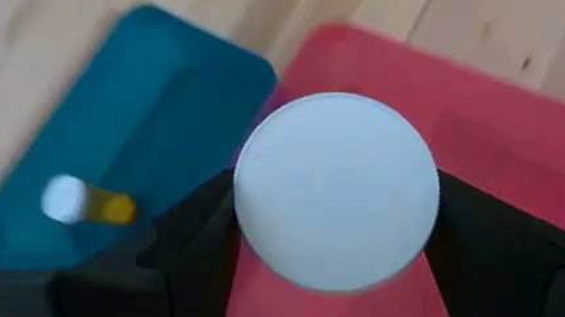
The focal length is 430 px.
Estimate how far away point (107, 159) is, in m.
0.32
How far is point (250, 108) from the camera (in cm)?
31.5
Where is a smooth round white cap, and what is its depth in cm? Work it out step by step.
Pixel: (337, 174)
Edge pixels: (337, 94), (337, 291)
Apparent size = 291 − 94 = 197 px
Actual size ≈ 4.3 cm
Distance = focal length × actual size ÷ apparent size = 430 × 4.3 ÷ 197 = 9.4 cm
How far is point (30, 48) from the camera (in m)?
0.39
